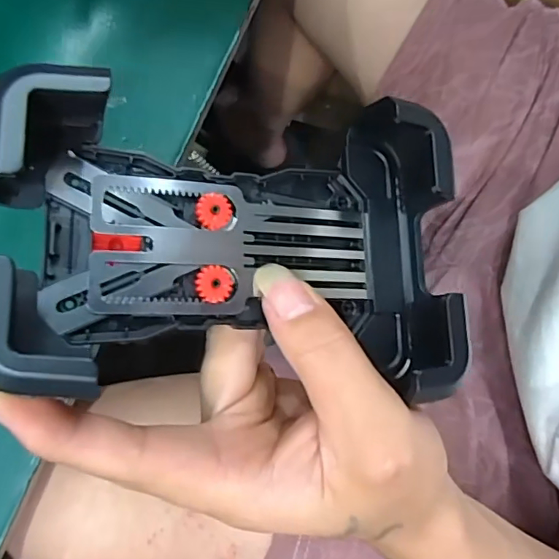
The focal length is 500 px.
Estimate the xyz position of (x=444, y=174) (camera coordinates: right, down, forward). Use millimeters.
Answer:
(51, -34, 167)

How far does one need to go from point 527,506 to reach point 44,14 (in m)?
0.41

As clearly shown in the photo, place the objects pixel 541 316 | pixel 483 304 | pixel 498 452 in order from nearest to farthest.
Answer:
1. pixel 541 316
2. pixel 498 452
3. pixel 483 304

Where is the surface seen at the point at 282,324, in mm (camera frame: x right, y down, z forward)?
(0, 14, 158)

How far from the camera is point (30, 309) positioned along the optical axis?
0.13m

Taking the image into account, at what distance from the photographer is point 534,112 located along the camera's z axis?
394 millimetres

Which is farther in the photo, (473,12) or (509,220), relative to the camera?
(509,220)

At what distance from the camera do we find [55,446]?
4.96 inches

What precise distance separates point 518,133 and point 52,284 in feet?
1.21

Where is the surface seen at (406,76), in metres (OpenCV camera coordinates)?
(0.095, -0.156, 0.392)

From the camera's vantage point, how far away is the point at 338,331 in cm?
15.7

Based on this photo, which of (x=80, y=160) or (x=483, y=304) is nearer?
(x=80, y=160)

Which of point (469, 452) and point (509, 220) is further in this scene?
point (509, 220)

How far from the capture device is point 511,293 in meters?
0.36

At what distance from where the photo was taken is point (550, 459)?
0.32 meters

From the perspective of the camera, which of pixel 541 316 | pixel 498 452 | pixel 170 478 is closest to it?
pixel 170 478

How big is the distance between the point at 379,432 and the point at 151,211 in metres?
0.09

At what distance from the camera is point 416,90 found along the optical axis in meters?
0.39

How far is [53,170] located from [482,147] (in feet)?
1.17

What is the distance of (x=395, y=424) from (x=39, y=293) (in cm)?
10.8

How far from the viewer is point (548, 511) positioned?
342 mm

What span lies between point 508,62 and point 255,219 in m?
0.31

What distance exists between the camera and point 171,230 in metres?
0.15
